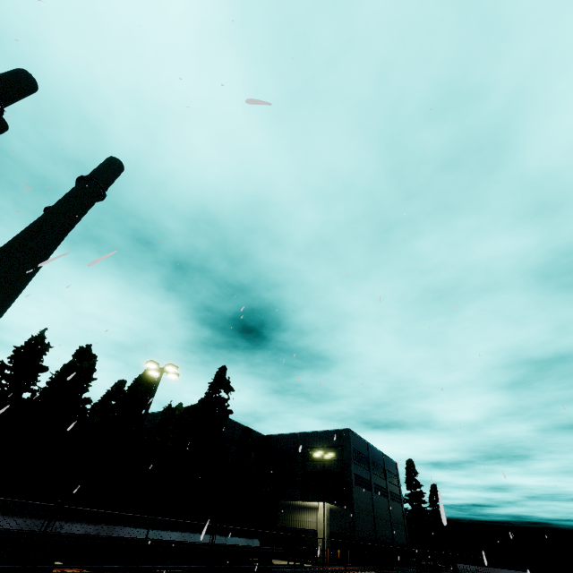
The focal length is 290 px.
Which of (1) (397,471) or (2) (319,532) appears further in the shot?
(1) (397,471)

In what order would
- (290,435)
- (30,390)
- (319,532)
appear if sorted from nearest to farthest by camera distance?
1. (319,532)
2. (30,390)
3. (290,435)

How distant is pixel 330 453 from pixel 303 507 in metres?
7.01

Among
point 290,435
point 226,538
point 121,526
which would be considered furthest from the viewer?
point 290,435

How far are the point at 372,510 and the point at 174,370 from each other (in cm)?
4179

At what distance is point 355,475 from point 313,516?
1143 cm

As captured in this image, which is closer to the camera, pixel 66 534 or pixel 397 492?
pixel 66 534

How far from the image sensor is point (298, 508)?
33.9 meters

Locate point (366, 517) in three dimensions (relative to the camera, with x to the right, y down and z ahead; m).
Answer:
(11.31, 32.67, 40.44)

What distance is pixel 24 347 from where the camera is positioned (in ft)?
111

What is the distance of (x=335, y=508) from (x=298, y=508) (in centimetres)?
443

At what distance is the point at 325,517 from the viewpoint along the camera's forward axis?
31719 millimetres

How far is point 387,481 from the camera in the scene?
51.0 metres

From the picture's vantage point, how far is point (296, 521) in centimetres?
3322

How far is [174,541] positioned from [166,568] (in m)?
0.70

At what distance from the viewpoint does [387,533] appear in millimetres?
44812

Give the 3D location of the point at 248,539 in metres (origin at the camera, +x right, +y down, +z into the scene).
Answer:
(-1.63, 10.81, 12.24)

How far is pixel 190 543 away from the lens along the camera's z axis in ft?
32.9

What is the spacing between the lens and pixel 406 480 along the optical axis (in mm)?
70562

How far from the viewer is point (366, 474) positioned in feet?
147

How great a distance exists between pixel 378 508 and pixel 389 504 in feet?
18.8

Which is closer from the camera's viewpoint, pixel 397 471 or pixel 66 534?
pixel 66 534

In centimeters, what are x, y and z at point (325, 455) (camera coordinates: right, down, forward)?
(475, 2056, 3491)
